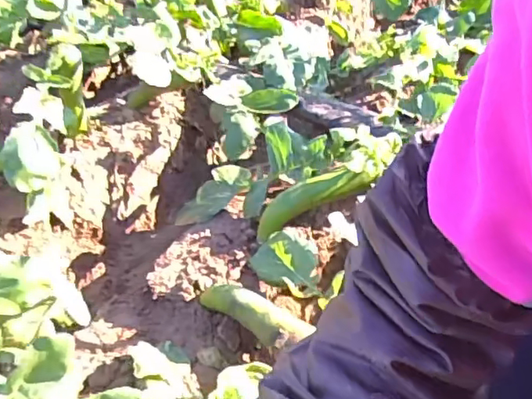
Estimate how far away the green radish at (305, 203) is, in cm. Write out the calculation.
Edges: (257, 231), (371, 175)
Actual span ≈ 20.4 cm
Span in the image = √((371 − 257)² + (231 − 175)²) = 127 px
Focal length ≈ 570 px
Depth = focal length × actual span ÷ span in the image = 570 × 20.4 ÷ 127 = 91.6 cm
